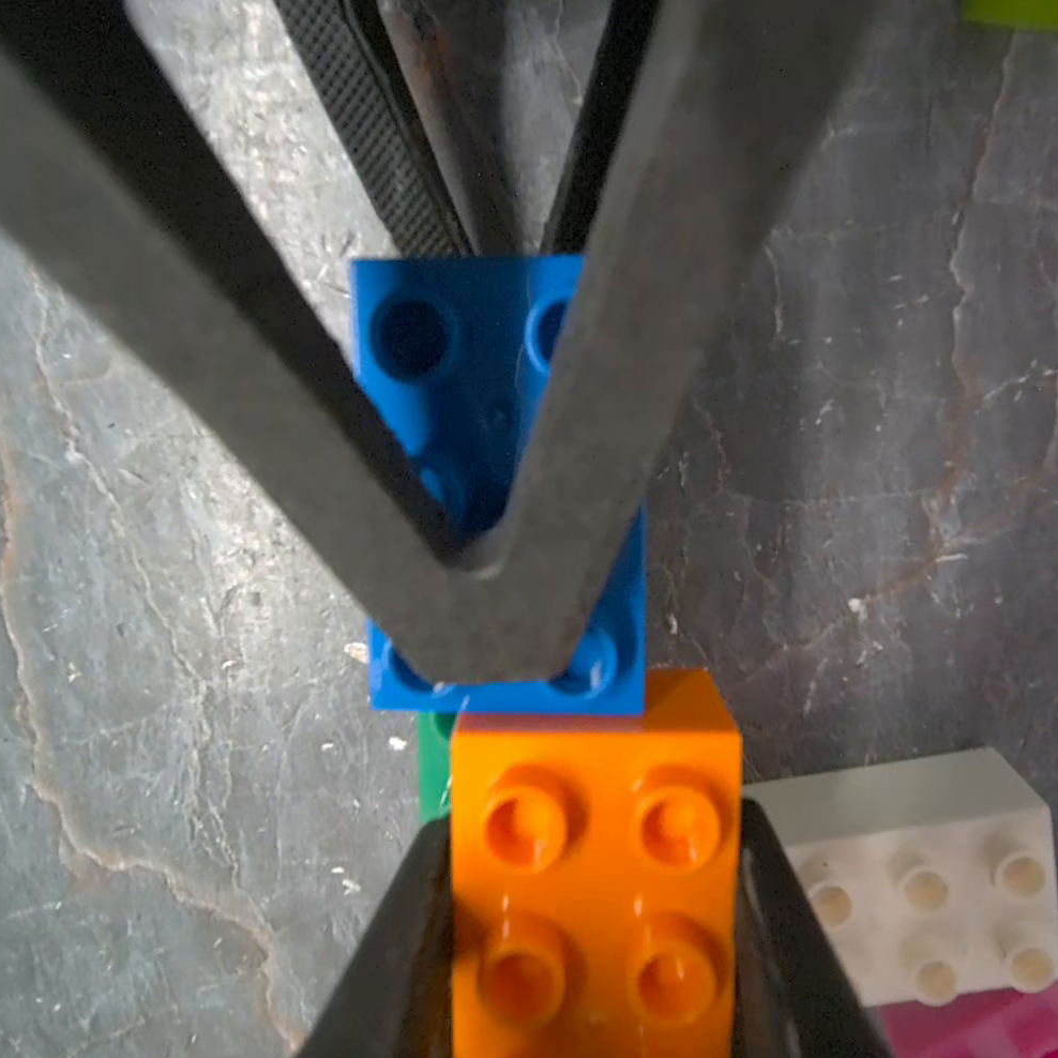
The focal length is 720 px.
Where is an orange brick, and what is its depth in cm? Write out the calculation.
Pixel: (593, 802)
Edge pixels: (457, 900), (734, 900)
Span in pixels = 734 - 457 = 277 px
Physical span ≈ 3.2 cm
Depth = focal length · physical span / span in pixels = 720 · 3.2 / 277 = 8.3 cm
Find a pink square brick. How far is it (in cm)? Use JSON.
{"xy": [1000, 1057], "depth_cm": 13.0}
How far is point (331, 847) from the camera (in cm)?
14.9
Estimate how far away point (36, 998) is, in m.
0.158
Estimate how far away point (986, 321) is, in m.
0.130
